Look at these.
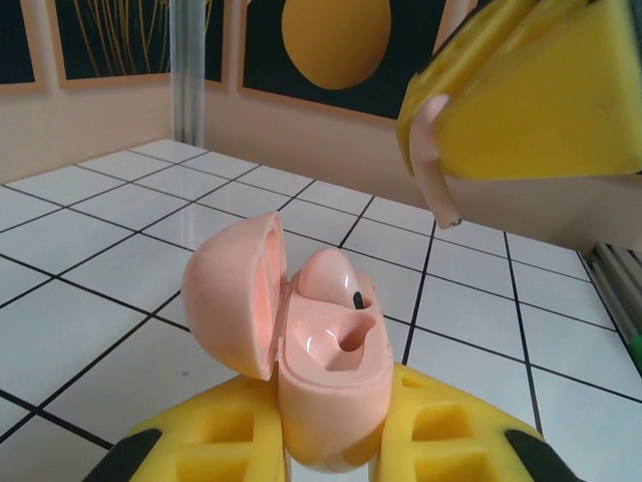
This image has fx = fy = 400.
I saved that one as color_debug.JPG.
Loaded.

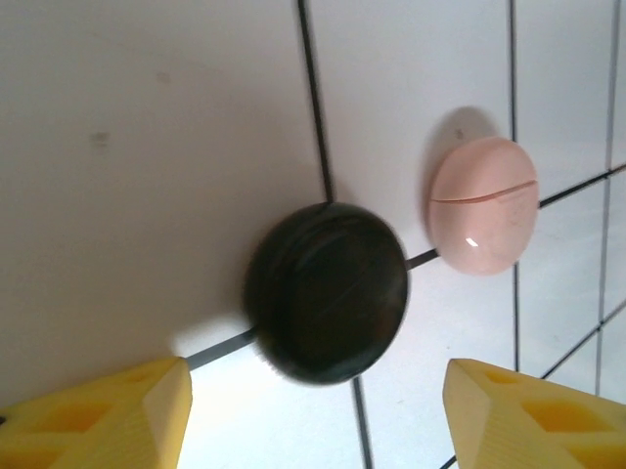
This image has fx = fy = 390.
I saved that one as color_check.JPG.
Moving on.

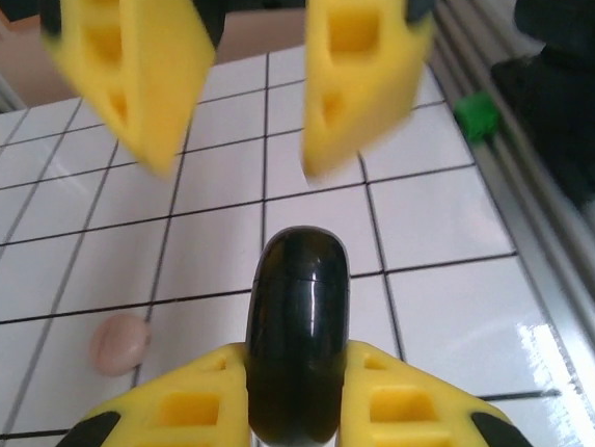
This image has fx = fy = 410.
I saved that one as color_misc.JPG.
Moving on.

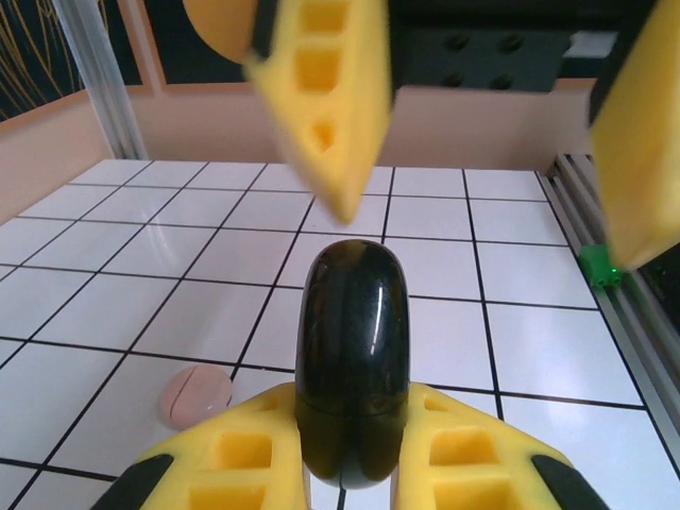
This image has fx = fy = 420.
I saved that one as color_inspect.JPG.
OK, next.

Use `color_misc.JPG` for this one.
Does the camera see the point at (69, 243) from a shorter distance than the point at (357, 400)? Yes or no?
no

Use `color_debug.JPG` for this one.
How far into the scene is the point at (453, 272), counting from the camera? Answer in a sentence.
Looking through the camera, the point at (453, 272) is about 454 millimetres away.

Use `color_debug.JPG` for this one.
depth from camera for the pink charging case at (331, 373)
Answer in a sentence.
The pink charging case at (331, 373) appears at a camera distance of 64 millimetres.

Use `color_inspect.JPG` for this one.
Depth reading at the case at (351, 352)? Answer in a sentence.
As far as I can tell, the case at (351, 352) is 66 millimetres from the camera.

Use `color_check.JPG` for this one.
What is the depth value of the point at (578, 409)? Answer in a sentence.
The distance between the lens and the point at (578, 409) is 67 millimetres.

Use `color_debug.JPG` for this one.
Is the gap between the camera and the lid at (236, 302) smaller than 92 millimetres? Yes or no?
yes

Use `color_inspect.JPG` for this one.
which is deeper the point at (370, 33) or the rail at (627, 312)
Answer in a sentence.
Checking the point at (370, 33) against the rail at (627, 312), the farther from the camera turns out to be the rail at (627, 312).

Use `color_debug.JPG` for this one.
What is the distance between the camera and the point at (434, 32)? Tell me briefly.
The depth at the point at (434, 32) is 573 millimetres.

